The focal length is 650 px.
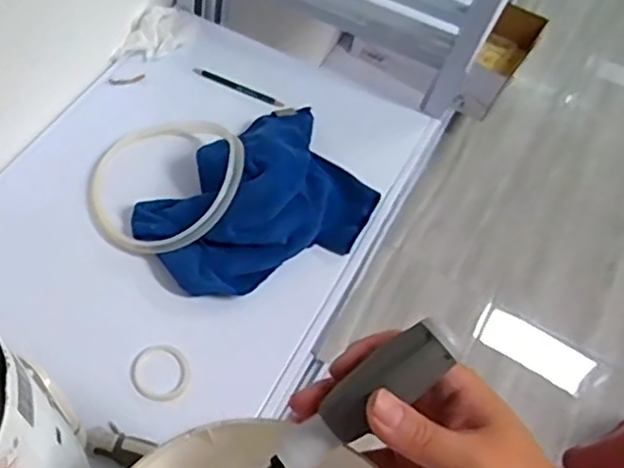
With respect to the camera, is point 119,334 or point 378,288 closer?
point 119,334

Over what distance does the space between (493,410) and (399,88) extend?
1.992ft

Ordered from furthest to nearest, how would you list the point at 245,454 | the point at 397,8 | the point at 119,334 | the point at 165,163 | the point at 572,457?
the point at 572,457, the point at 397,8, the point at 165,163, the point at 119,334, the point at 245,454

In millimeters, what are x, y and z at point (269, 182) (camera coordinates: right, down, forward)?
(-48, -56, 697)

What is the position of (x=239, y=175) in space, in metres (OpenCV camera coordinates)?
(-0.080, -0.064, 0.700)

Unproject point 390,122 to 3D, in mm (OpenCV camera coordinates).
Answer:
(104, -159, 946)

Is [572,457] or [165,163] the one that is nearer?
[165,163]

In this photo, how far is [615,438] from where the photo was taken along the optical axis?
1.606 m

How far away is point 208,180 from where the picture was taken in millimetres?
723

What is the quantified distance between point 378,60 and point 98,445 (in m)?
0.603

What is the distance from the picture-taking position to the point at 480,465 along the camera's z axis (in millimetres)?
353

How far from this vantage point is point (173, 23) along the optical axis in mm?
904

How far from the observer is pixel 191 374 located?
639 millimetres

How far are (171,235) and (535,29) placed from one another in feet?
6.146

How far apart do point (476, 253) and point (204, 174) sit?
144.0 cm

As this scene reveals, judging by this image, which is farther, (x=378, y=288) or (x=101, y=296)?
(x=378, y=288)

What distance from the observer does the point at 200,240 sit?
68.6 cm

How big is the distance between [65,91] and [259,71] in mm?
283

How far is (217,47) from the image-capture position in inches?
35.33

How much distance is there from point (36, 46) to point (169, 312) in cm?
39.4

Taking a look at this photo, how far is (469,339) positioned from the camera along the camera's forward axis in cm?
194.6

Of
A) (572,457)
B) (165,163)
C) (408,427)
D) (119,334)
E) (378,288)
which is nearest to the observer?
(408,427)

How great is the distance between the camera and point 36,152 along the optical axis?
800 millimetres
